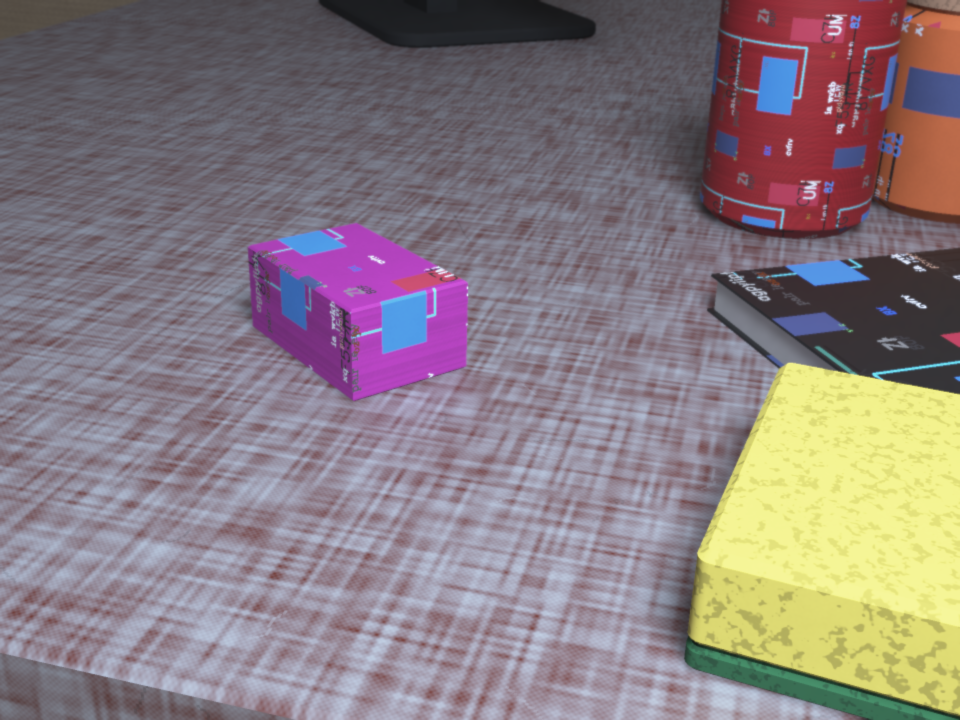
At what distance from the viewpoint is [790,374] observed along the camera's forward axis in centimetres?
30.6

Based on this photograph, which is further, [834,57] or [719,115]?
[719,115]

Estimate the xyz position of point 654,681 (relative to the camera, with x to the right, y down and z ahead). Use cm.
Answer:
(3.6, 6.7, 24.2)

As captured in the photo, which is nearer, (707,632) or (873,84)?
(707,632)

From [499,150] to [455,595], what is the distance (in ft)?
1.216

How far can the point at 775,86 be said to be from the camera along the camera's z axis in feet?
1.510

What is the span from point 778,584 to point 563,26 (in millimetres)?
706

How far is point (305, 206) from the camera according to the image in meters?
0.512

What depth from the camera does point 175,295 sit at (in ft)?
1.374

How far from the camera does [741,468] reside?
0.262 metres

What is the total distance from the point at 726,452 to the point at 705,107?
0.412 m

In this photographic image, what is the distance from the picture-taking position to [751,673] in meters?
0.239

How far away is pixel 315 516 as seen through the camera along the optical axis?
29.4cm

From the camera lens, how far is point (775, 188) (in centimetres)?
47.6

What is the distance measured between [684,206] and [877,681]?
0.325 metres

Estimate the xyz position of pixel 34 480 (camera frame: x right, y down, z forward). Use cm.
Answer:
(-11.7, 3.2, 30.6)

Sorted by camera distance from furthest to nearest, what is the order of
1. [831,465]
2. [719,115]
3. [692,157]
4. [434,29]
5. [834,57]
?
[434,29] → [692,157] → [719,115] → [834,57] → [831,465]

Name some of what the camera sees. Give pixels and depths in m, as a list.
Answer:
- box (359,309): 0.337 m
